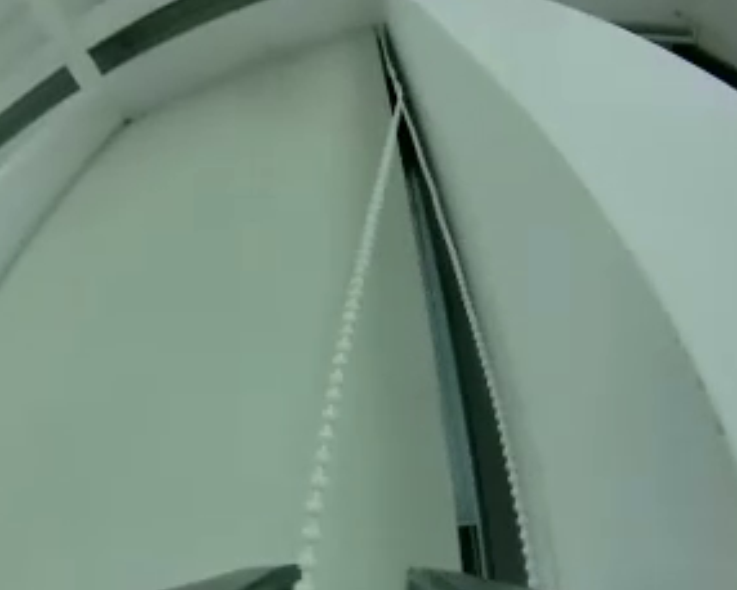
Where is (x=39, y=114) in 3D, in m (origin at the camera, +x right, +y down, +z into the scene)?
(-1.107, -0.682, 1.083)

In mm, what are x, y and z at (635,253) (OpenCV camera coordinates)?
(54, -10, 72)

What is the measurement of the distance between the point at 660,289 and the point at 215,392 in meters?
0.249

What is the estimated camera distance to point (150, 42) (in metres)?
1.064

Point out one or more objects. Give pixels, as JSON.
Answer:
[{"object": "chain", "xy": [328, 428]}]

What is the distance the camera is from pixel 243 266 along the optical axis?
33.5 cm

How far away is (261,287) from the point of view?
309mm

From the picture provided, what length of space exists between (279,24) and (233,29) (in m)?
0.120

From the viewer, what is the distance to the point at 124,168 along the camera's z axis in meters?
0.679

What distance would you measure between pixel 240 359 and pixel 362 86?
515mm

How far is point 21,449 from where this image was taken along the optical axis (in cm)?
25.5

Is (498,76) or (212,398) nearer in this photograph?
(498,76)

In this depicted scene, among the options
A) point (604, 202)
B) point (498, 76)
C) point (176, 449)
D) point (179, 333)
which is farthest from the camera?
point (179, 333)

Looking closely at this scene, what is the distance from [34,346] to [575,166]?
509mm

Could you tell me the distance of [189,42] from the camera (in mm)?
923

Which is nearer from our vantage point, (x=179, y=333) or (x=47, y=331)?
(x=179, y=333)

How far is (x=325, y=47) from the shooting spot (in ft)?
2.911

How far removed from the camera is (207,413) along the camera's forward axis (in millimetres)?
234
